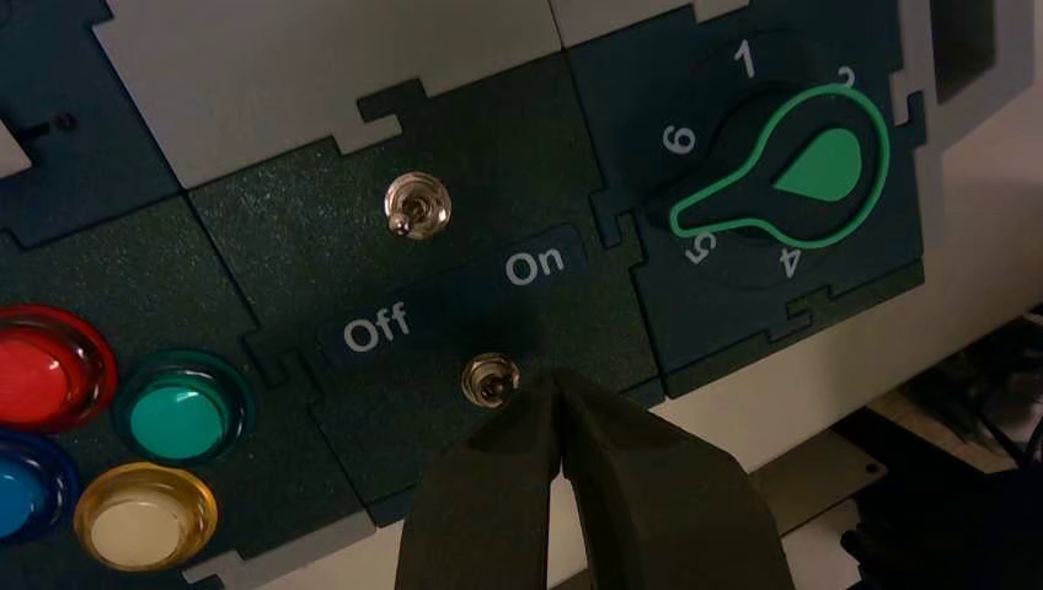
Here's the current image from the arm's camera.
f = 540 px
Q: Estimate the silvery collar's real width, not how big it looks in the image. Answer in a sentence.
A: For the silvery collar, the width is 0.017 meters.
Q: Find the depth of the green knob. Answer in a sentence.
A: The distance between the lens and the green knob is 0.138 meters.
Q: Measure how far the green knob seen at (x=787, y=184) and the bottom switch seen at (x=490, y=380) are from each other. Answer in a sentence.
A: Measured in 3D, the distance from the green knob to the bottom switch is 0.096 meters.
